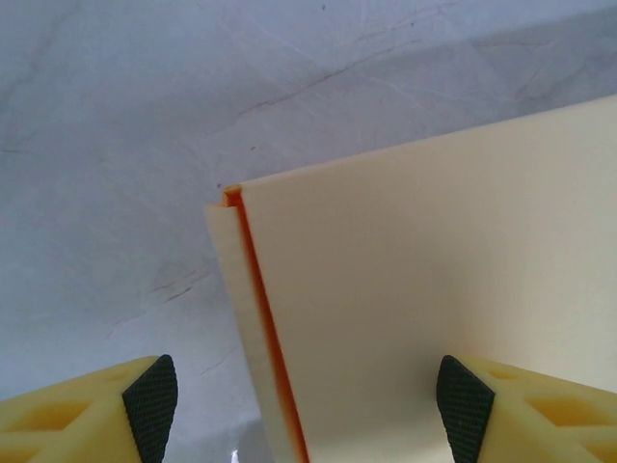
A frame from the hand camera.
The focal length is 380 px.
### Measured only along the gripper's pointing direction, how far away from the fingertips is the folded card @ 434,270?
It's 1.3 cm.

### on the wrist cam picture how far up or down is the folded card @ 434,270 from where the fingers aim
I'd say 2.2 cm up.

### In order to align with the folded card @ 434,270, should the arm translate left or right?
Looks like right.

